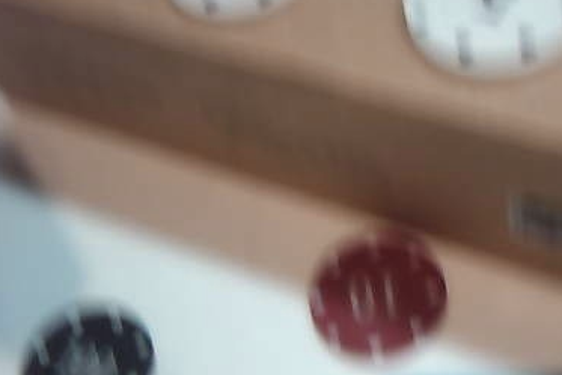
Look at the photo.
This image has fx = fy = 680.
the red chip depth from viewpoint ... 0.192 m.
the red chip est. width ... 0.038 m.
